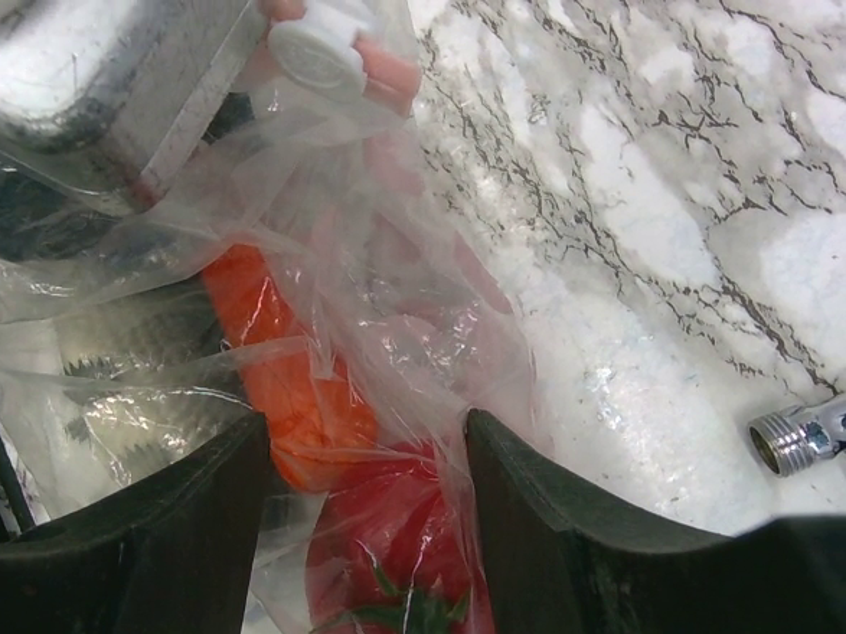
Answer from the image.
**Work out how far left or right the small chrome fitting located at (793, 438) is from the claw. Report lengths in meters. Roughly is fine.**
0.13 metres to the right

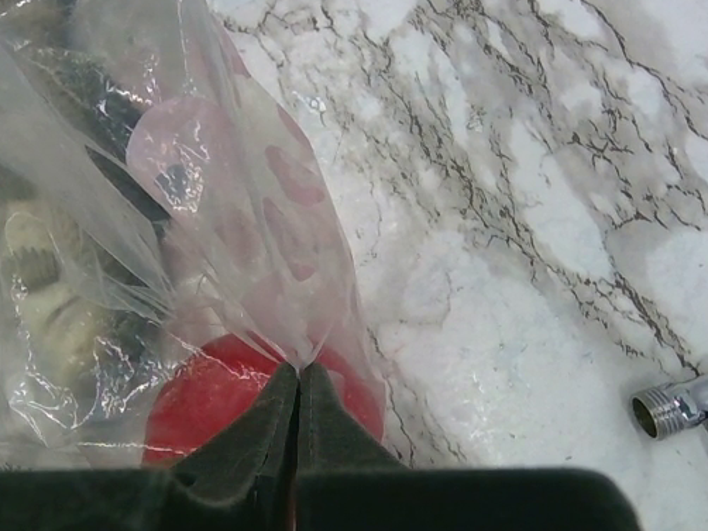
**Work out how far left or right the bag located at (147, 254) is from the claw. Report lengths in meters. Roughly is fine.**
0.07 metres to the left

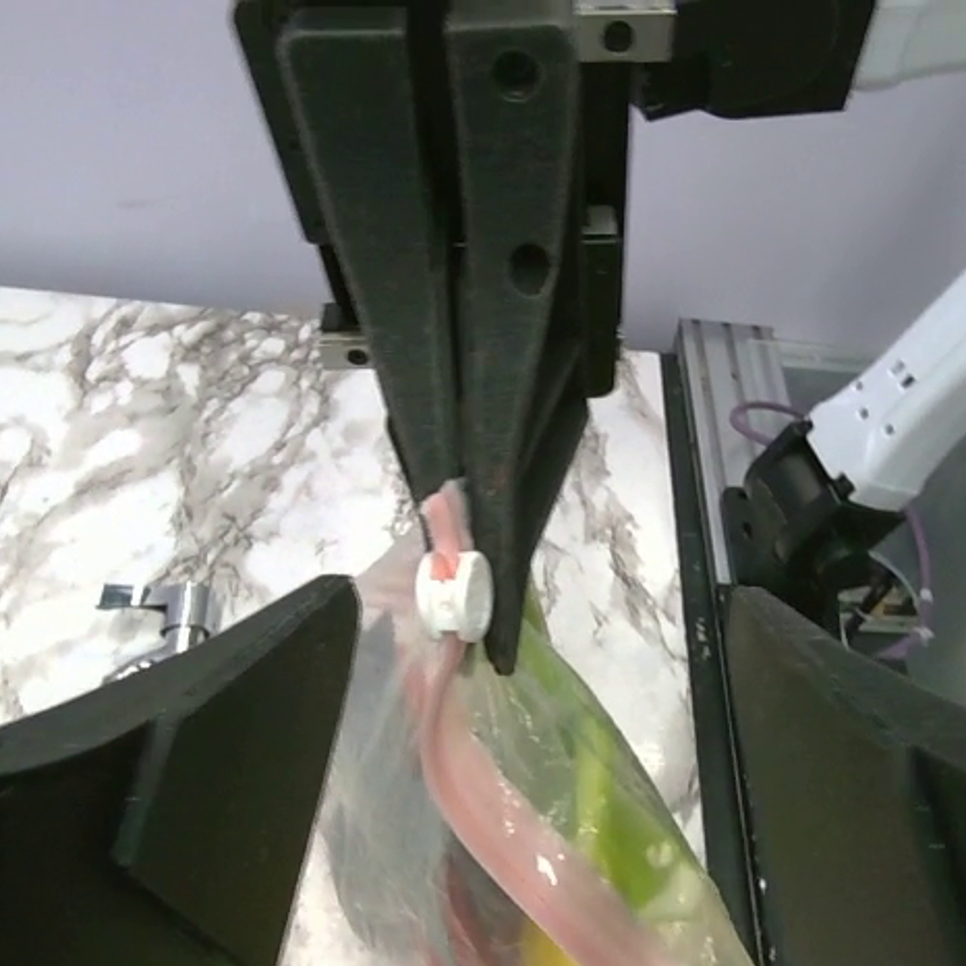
**Work out how far left or right the small metal tap located at (187, 606) is from the claw. Report lengths in meters. Roughly is fine.**
0.23 metres to the left

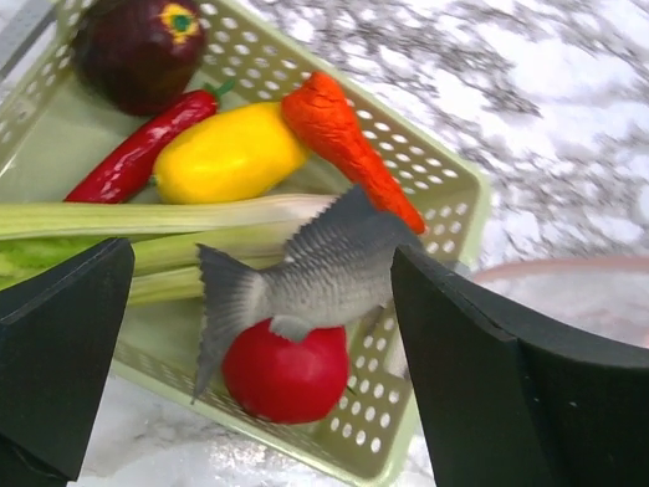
**Work out how far left or right the grey toy fish located at (331, 278) is from the claw. Report lengths in meters. Roughly is fine.**
0.03 metres to the right

